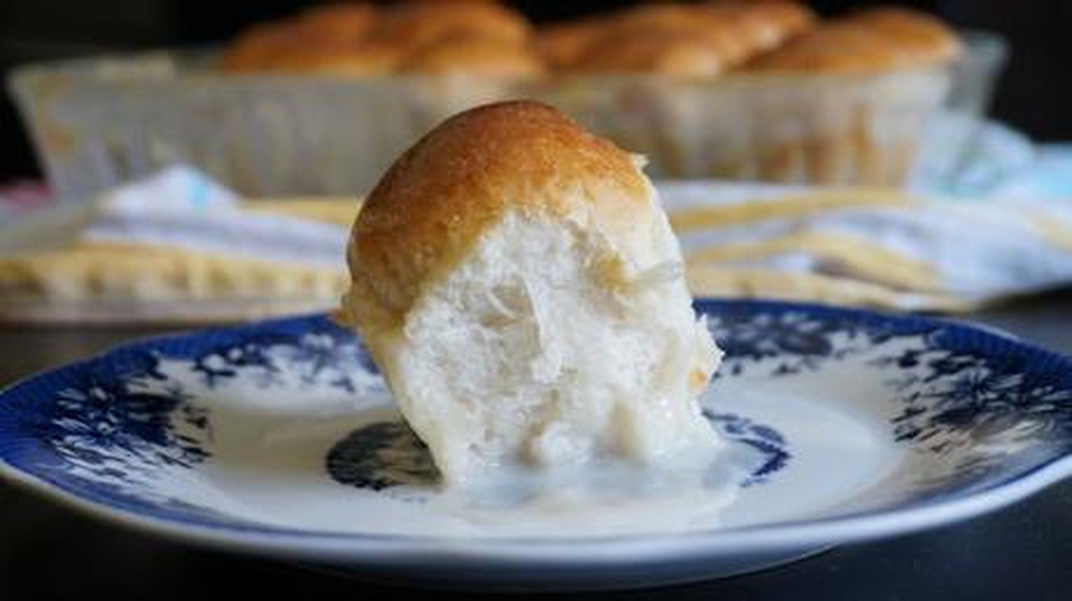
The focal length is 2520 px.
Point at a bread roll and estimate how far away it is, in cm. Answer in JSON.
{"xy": [530, 299], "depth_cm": 49.6}
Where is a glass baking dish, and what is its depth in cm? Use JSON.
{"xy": [395, 110], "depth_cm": 87.9}
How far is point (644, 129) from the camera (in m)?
0.86
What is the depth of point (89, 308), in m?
0.73
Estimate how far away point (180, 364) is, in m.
0.58
